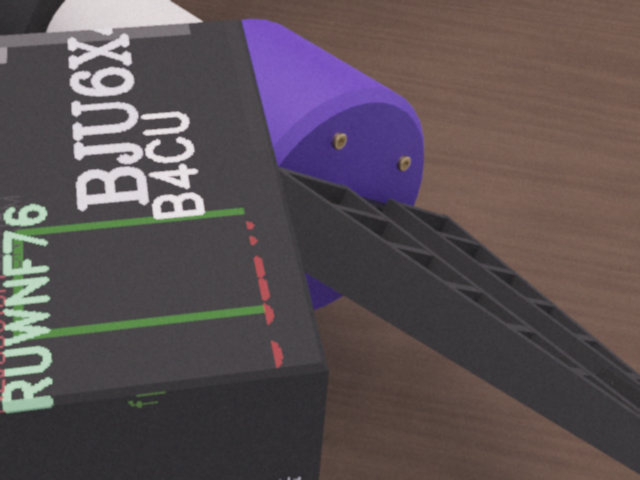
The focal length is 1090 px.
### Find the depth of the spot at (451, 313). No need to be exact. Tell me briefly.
26 centimetres.

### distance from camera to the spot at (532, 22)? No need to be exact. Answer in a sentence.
I'd say 54 centimetres.

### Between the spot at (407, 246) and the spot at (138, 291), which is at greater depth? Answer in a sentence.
The spot at (407, 246) lies farther out.

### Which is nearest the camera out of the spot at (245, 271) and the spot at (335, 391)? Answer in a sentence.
That's the spot at (245, 271).

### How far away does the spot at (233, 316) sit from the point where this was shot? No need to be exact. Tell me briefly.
14 centimetres.

